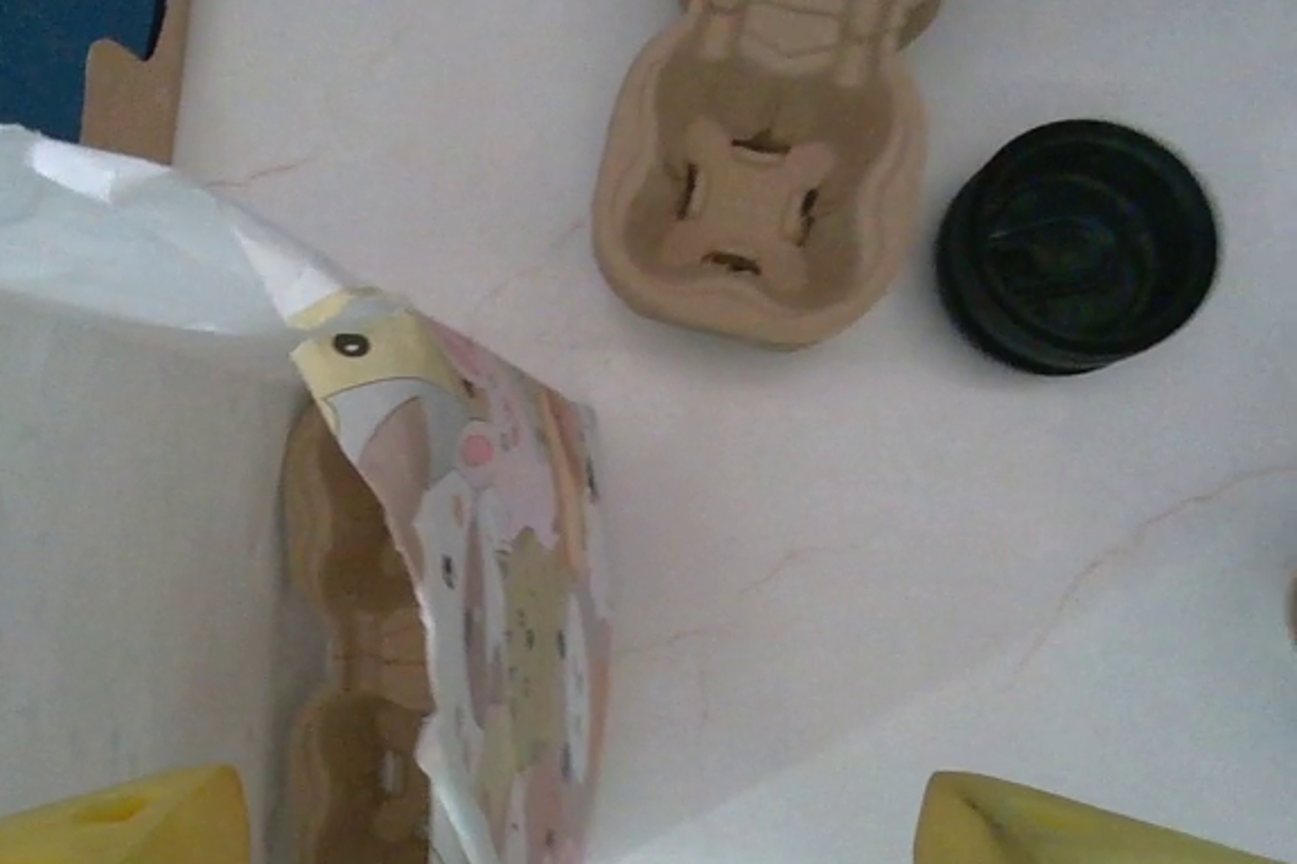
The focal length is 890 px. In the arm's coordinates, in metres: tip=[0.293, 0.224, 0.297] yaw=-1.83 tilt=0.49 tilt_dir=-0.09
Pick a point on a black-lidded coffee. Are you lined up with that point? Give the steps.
Black-lidded coffee: at (1077, 242)
Going straight down, the gripper lands at: (639, 586)
Error right in the picture ≈ 0.165 m
Error up in the picture ≈ 0.134 m
Picture right, in the arm's axes = (cos(yaw), sin(yaw)) = (cos(-1.83), sin(-1.83)) = (-0.256, -0.967)
Picture up, in the arm's axes = (-sin(yaw), cos(yaw)) = (0.967, -0.256)
Move = error right · picture right + error up · picture up = 0.165 · (-0.256, -0.967) + 0.134 · (0.967, -0.256) = (0.087, -0.194) m
Goal = tip + move = (0.293, 0.224) + (0.087, -0.194) = (0.380, 0.030) m
Distance to move = √(0.087² + (-0.194)²) = 0.213 m
Lined up (within 0.02 m)? 0.213 ≥ 0.02, so no
